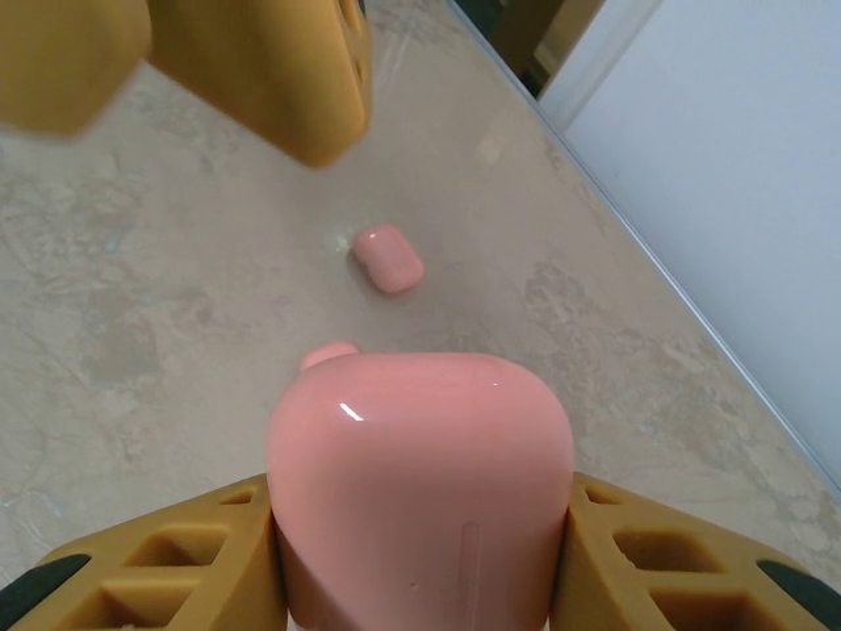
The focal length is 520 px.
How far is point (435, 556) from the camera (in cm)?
6.9
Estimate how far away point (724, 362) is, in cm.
53.1
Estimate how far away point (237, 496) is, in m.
0.082
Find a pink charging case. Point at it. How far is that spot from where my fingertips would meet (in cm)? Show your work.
Where the fingertips would meet: at (421, 499), depth: about 9.4 cm
Pink charging case: at (422, 467), depth: about 6.6 cm
Ahead = object depth - fingertip depth = 6.6 - 9.4 = -2.8 cm
Right of the fingertips: about 0.0 cm
Down from the fingertips: about -1.4 cm
Straight-line distance = sqrt(ahead^2 + right^2 + down^2) = sqrt((-2.8)^2 + 0.0^2 + (-1.4)^2) = 3.1 cm
